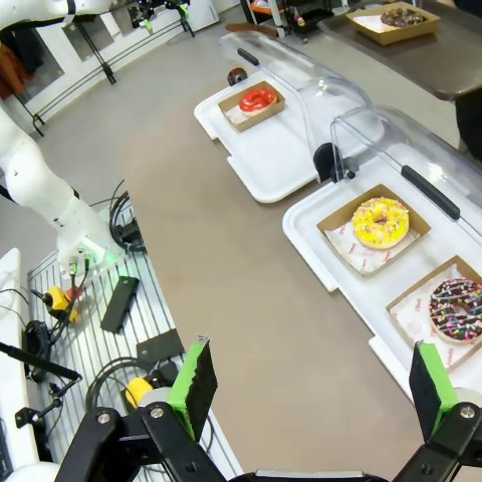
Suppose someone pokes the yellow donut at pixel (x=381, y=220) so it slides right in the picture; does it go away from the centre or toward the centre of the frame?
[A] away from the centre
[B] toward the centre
A
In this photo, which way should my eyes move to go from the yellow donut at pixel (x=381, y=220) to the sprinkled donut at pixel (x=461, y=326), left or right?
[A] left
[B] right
B
